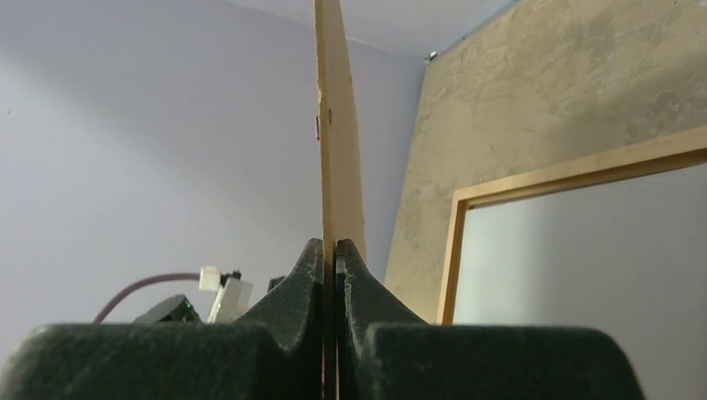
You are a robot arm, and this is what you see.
Given the spot at (9,295) and the board at pixel (328,108), return the one closer to the camera. Reply in plain English.
I'd say the board at pixel (328,108).

Tell me the distance from the viewpoint to the spot at (189,45). Reply in plain English.
Roughly 76.0 centimeters from the viewpoint.

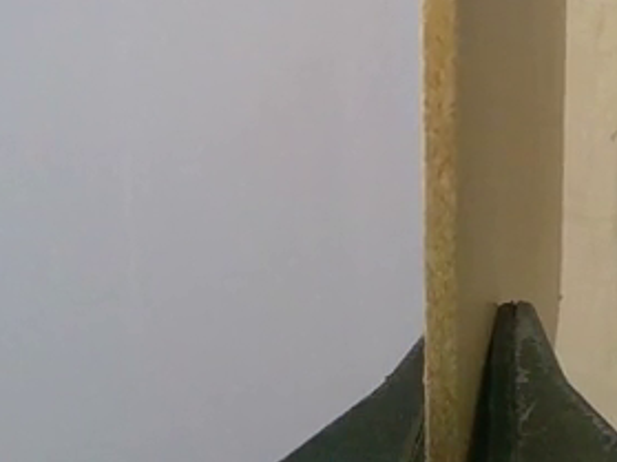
Tell me the distance from the viewpoint to the spot at (45,368). Reply in plain English.
Roughly 68.2 centimeters from the viewpoint.

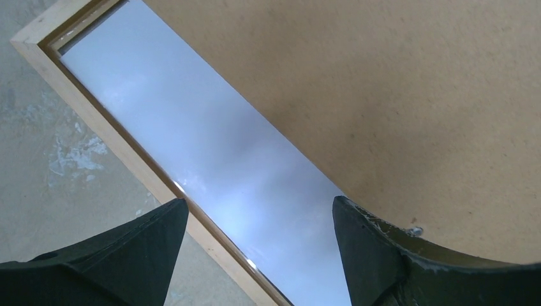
Tell me the distance from the viewpoint to the white sheet at pixel (211,153). Reply in plain English.
Roughly 25.5 centimeters from the viewpoint.

